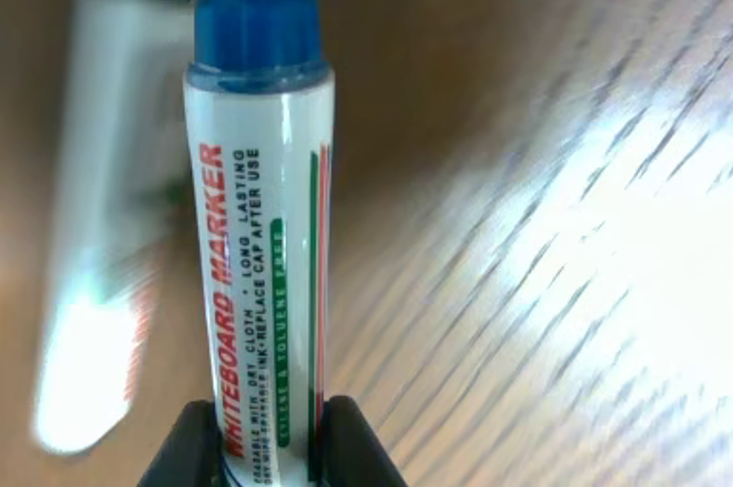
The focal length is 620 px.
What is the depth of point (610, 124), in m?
0.09
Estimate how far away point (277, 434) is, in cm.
7.6
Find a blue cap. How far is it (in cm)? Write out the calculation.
Pixel: (257, 18)
Opposite edges: (195, 28), (318, 28)
Size in the image = 318 - 195 = 123 px
True size ≈ 1.2 cm
Depth = focal length · true size / size in the image = 620 · 1.2 / 123 = 6.0 cm
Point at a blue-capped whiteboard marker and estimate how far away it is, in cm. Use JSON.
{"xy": [257, 84], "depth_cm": 5.8}
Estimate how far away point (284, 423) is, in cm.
7.6
